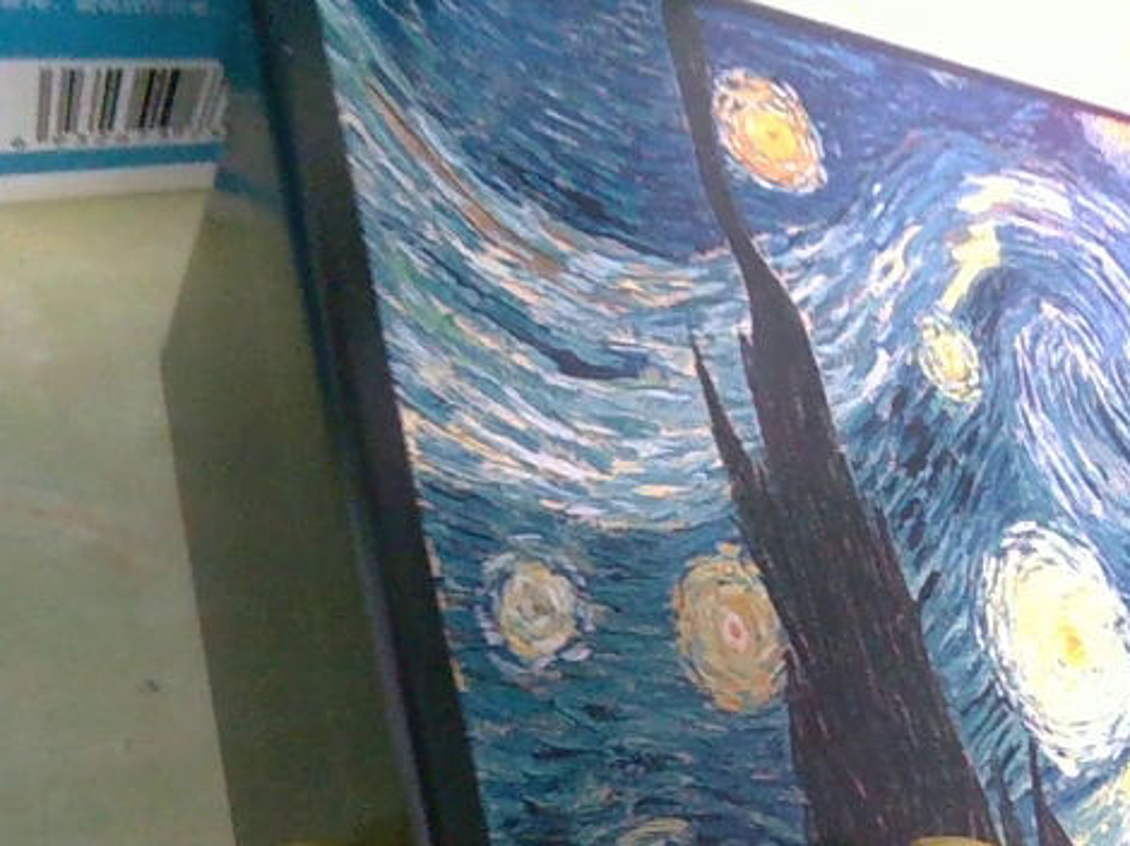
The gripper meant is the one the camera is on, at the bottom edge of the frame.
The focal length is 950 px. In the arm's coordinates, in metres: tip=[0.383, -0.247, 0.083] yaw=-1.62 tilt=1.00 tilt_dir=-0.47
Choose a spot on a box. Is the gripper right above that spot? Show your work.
Box: at (56, 80)
Where the gripper would land: (626, 832)
Error right in the picture ~ -0.067 m
Error up in the picture ~ 0.087 m
Picture right, in the arm's axes = (cos(yaw), sin(yaw)) = (cos(-1.62), sin(-1.62)) = (-0.049, -0.999)
Picture up, in the arm's axes = (-sin(yaw), cos(yaw)) = (0.999, -0.049)
Move = error right * picture right + error up * picture up = -0.067 * (-0.049, -0.999) + 0.087 * (0.999, -0.049) = (0.090, 0.063) m
Target = tip + move = (0.383, -0.247) + (0.090, 0.063) = (0.473, -0.184) m
Distance to move = sqrt(0.090**2 + 0.063**2) = 0.110 m
Lined up (within 0.02 m)? 0.110 >= 0.02, so no
